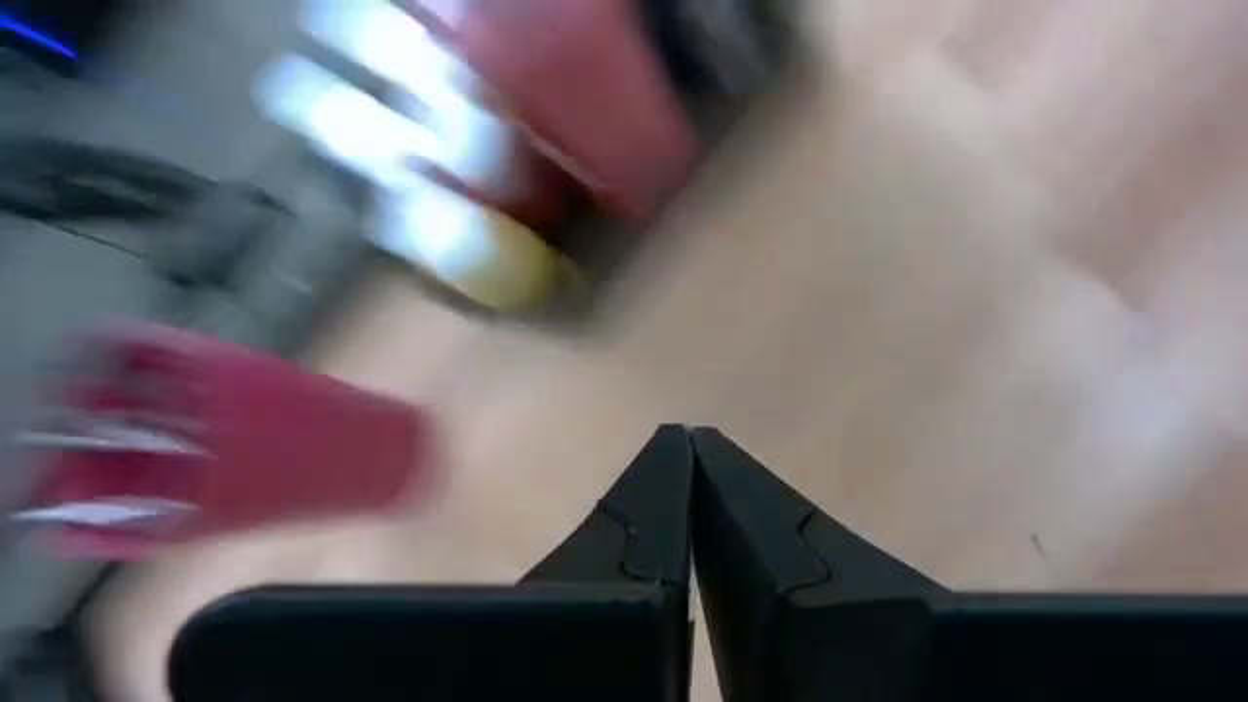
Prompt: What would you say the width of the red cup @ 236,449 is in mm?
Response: Probably around 73 millimeters.

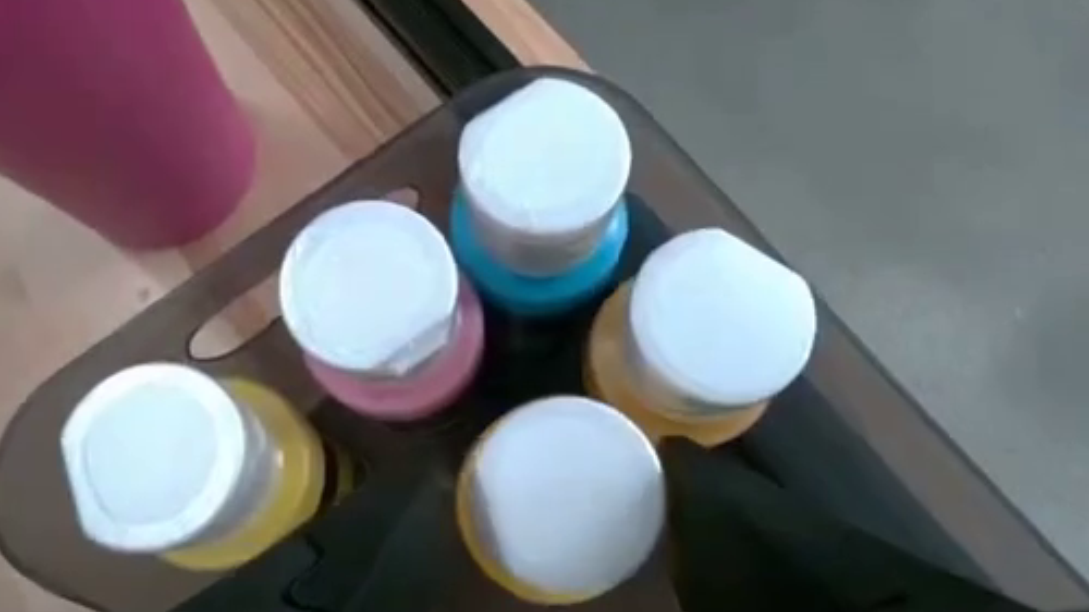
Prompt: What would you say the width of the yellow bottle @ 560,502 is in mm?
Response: Probably around 29 millimeters.

